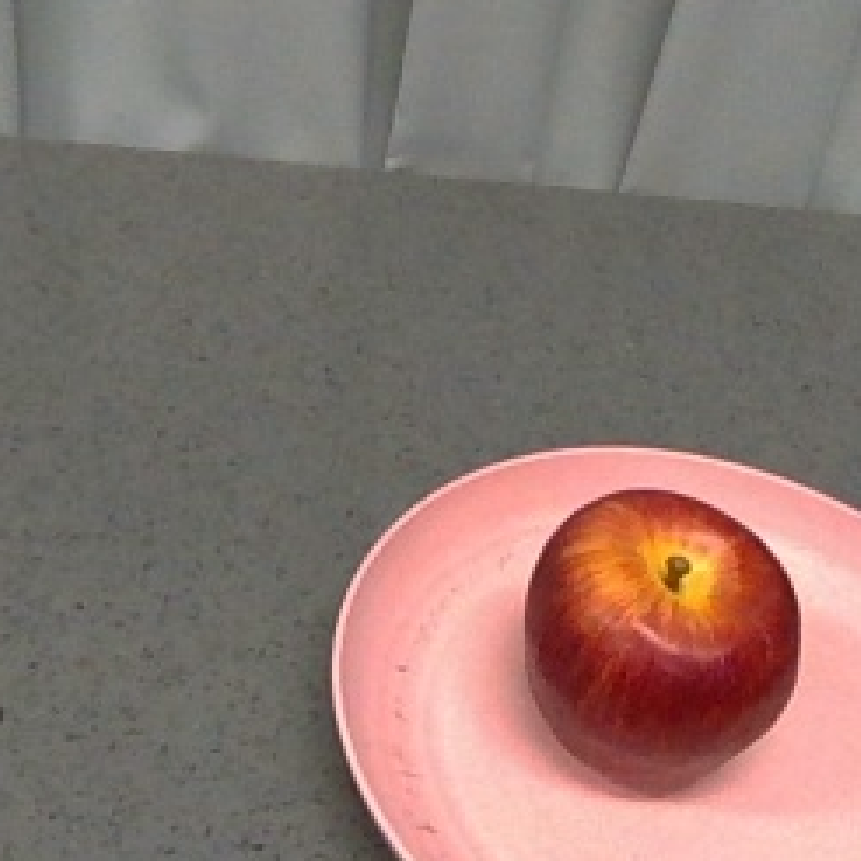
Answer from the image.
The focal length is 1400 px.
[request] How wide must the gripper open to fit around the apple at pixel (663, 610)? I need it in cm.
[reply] Something like 7.6 centimetres.
